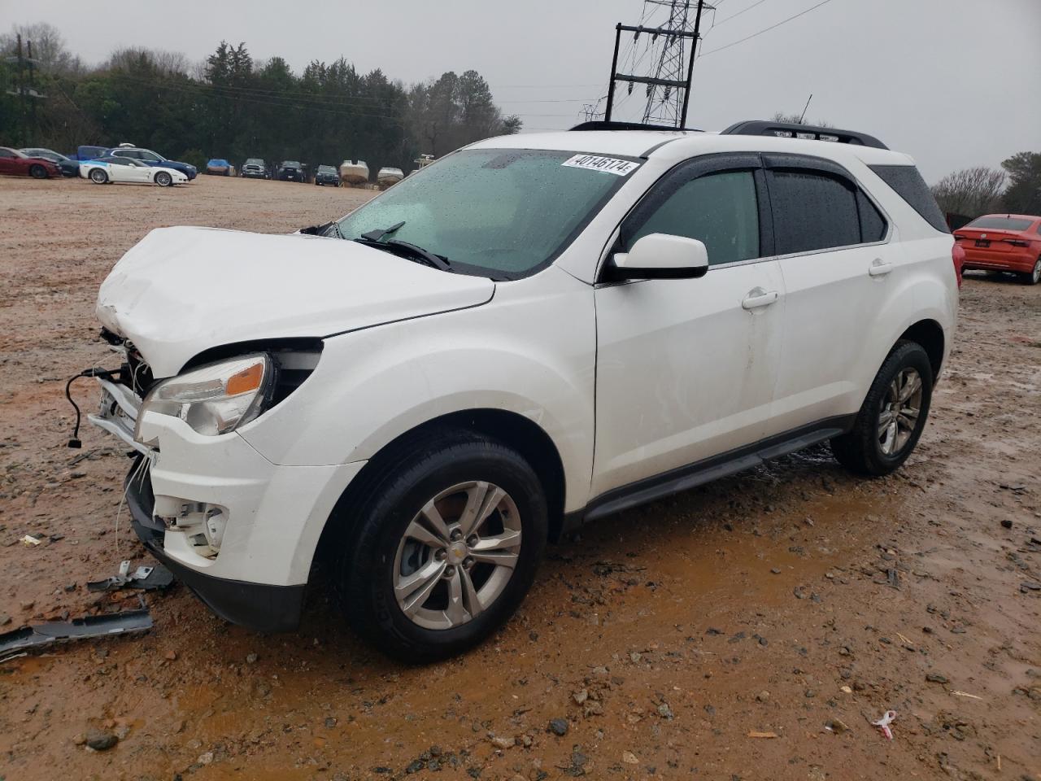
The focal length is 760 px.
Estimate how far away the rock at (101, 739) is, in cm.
232.8
